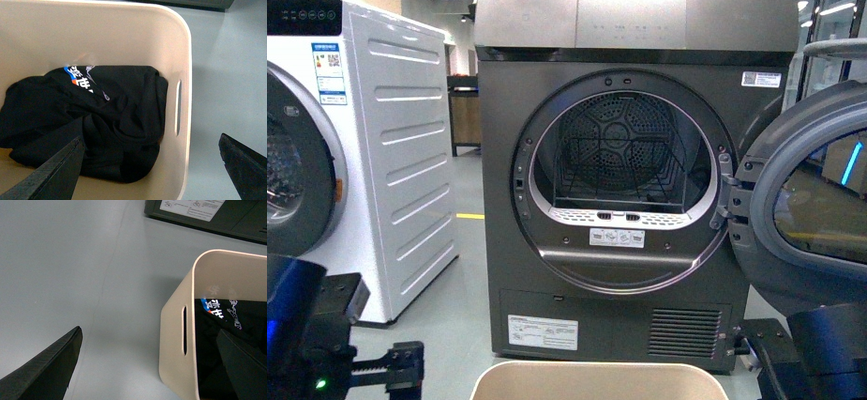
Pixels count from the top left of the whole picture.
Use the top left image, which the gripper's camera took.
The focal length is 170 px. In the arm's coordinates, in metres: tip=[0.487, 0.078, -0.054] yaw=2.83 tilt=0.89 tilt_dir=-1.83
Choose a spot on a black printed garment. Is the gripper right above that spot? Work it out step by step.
Black printed garment: at (104, 117)
Where the gripper would land: (143, 156)
Gap right in the image ≈ -0.082 m
Gap up in the image ≈ 0.079 m
Image right, in the arm's axes = (cos(yaw), sin(yaw)) = (cos(2.83), sin(2.83)) = (-0.952, 0.307)
Image up, in the arm's axes = (-sin(yaw), cos(yaw)) = (-0.307, -0.952)
Move = gap right × image right + gap up × image up = -0.082 × (-0.952, 0.307) + 0.079 × (-0.307, -0.952) = (0.054, -0.100) m
New position = tip + move = (0.487, 0.078) + (0.054, -0.100) = (0.541, -0.022) m
Distance to move = √(0.054² + (-0.100)²) = 0.114 m
Lined up (within 0.02 m)? 0.114 ≥ 0.02, so no
